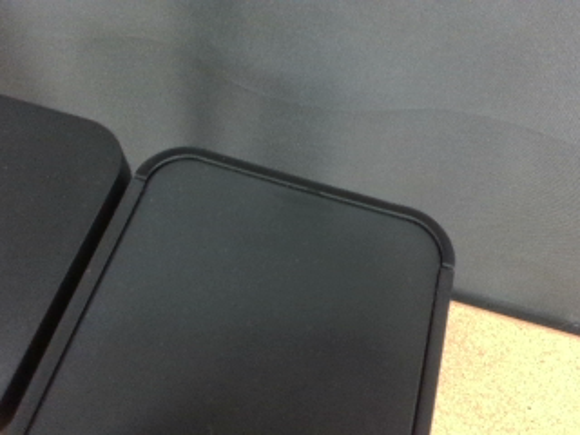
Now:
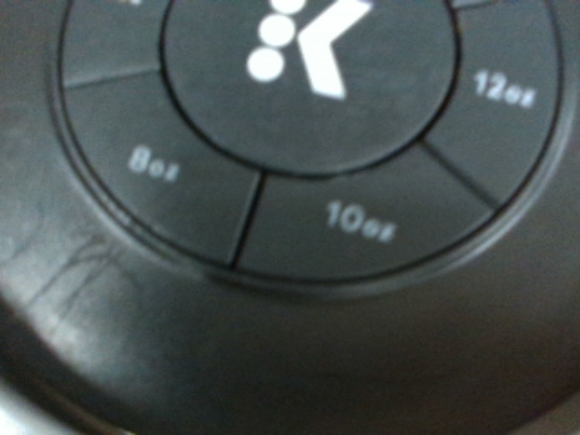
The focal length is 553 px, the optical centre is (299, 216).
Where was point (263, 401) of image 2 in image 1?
out of view
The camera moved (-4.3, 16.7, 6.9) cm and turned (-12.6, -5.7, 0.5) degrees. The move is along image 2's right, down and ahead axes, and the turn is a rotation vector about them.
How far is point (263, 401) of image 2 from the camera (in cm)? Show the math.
In image 1: out of view, so can't triangulate
Depth ~ 6.6 cm
